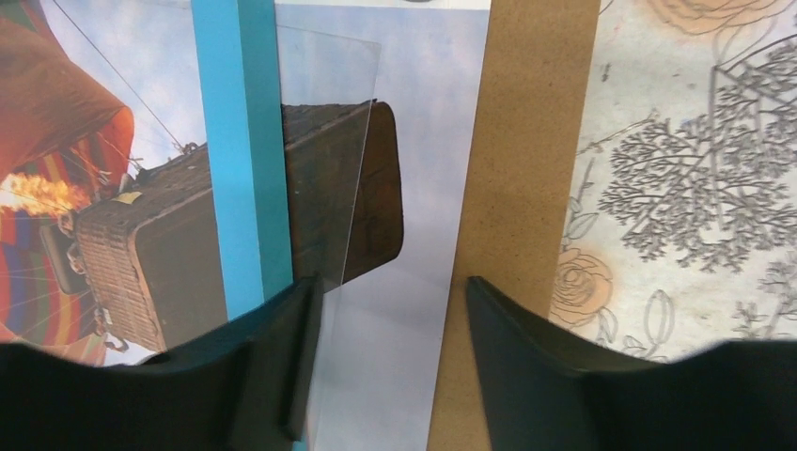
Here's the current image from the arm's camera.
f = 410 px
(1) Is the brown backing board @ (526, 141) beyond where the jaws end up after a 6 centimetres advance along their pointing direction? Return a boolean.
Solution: False
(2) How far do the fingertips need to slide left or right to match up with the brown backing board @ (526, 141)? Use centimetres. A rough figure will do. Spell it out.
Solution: Four centimetres to the right
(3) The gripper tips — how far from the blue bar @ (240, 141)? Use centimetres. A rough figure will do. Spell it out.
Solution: Seven centimetres
